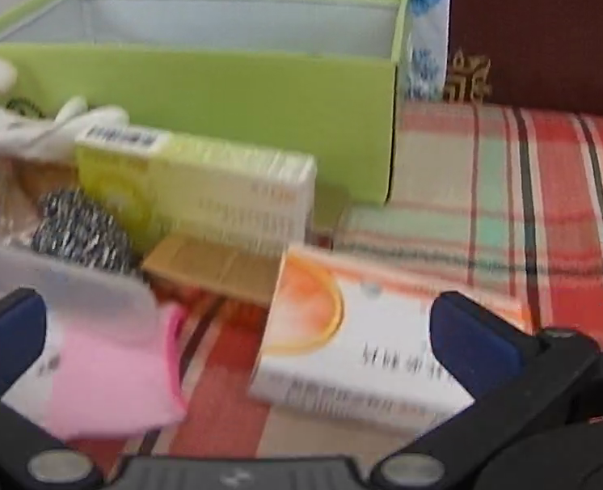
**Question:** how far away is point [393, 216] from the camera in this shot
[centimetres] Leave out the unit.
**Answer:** 33.3

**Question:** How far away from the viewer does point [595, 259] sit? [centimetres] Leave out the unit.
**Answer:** 29.9

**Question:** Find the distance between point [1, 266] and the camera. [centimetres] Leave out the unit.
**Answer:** 26.8

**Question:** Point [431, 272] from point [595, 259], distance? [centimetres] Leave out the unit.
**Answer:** 9.4

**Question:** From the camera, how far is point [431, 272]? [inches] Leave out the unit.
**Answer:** 11.8

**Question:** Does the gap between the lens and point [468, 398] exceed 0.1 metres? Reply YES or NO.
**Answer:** YES

